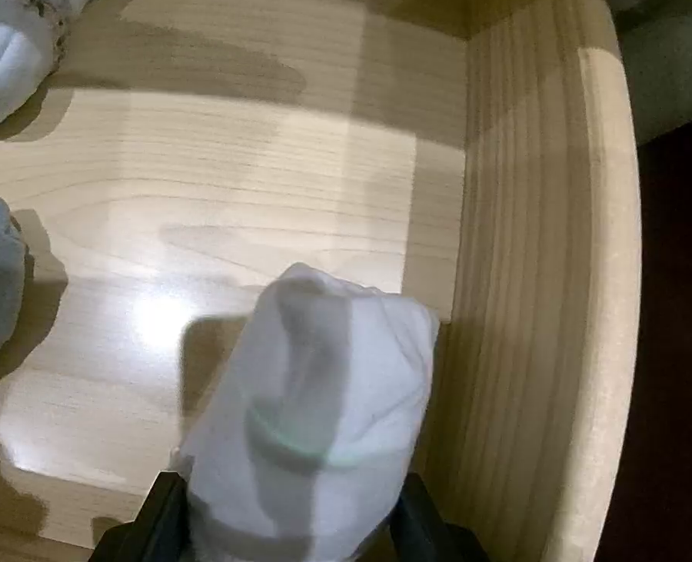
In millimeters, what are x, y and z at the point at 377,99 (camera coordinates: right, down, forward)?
(11, -60, 150)

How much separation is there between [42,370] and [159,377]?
37 millimetres

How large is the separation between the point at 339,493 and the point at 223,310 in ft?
0.22

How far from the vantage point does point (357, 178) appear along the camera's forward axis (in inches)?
5.72

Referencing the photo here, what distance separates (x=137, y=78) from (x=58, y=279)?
69 mm

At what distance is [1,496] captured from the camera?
4.34 inches

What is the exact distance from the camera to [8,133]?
12.3 cm

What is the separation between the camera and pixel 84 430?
12.0cm

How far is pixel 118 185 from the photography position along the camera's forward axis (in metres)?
0.13

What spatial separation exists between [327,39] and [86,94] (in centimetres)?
8.1

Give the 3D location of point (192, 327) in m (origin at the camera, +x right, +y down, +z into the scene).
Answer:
(-0.043, 0.013, 0.130)

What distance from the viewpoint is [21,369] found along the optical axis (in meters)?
0.12

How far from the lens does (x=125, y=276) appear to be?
0.13 m

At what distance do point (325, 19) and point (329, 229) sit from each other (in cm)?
7.7

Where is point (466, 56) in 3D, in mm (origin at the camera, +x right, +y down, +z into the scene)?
(46, -85, 162)

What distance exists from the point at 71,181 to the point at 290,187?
0.07 m

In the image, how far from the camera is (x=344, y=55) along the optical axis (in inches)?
5.88

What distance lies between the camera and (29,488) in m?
0.11
